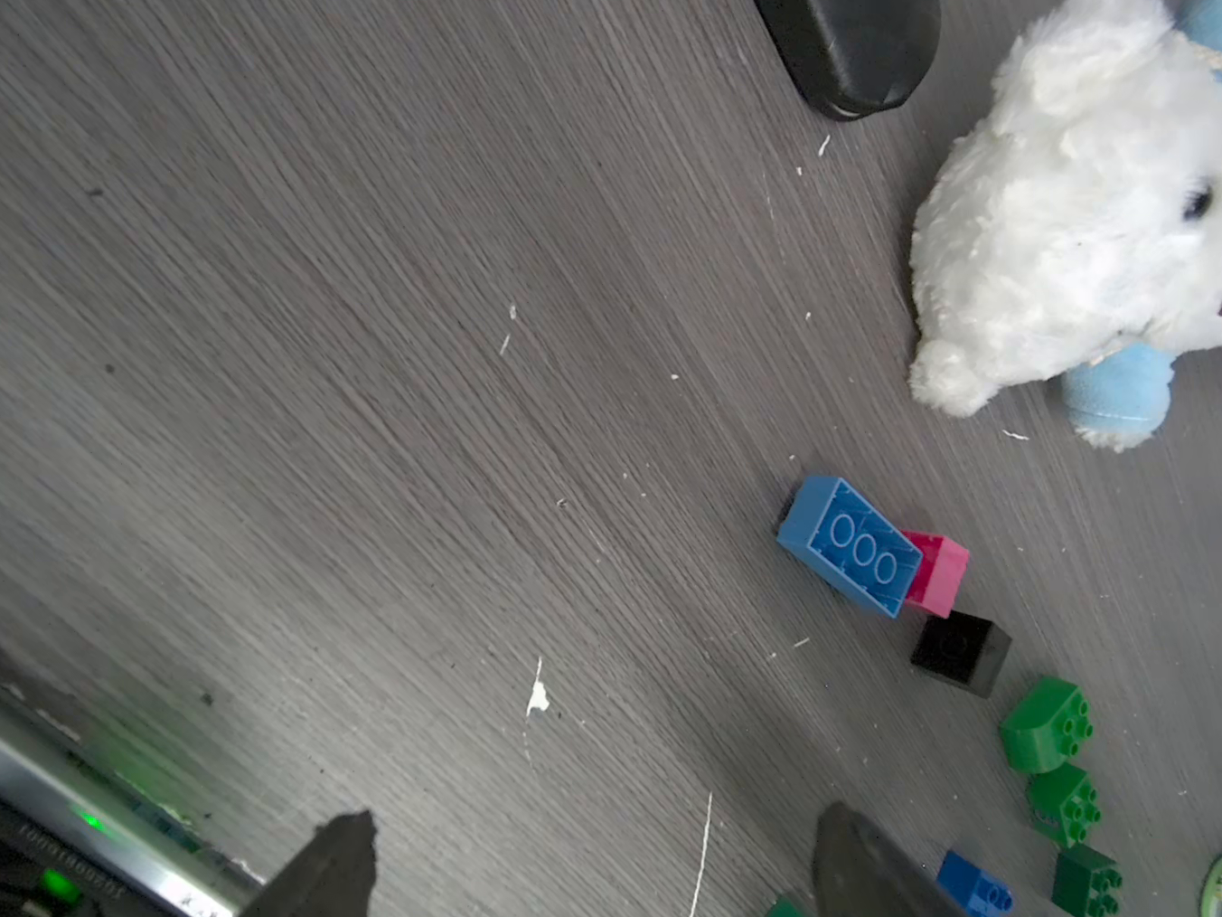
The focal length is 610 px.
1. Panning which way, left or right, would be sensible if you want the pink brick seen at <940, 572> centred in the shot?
right
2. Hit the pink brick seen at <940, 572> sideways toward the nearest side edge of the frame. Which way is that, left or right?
right
